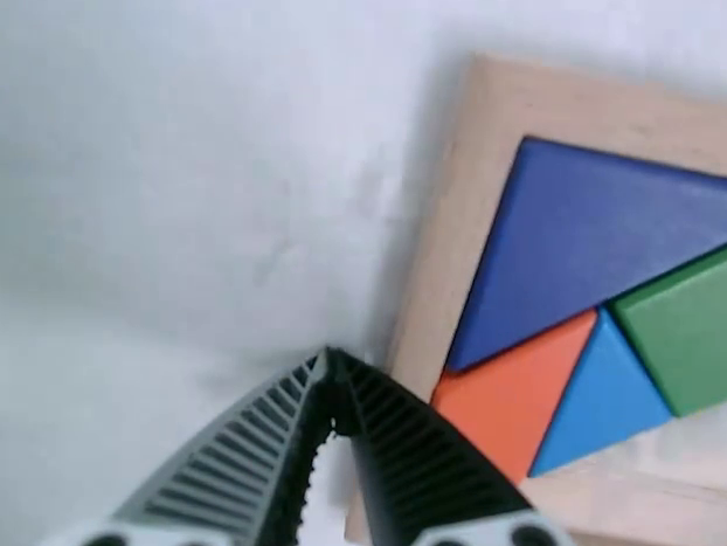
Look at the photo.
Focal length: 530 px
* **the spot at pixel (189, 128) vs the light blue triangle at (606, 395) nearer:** spot at pixel (189, 128)
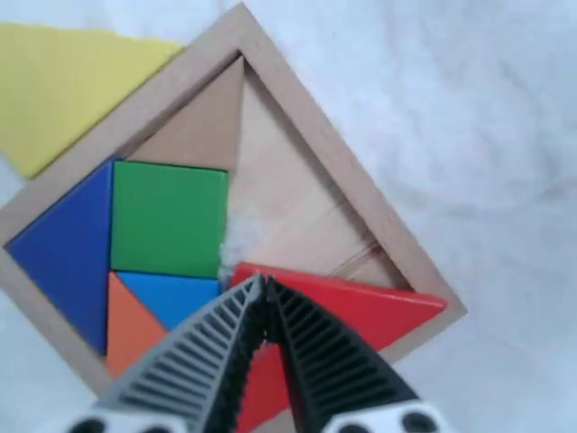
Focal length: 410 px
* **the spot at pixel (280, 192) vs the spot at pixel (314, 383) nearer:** spot at pixel (314, 383)
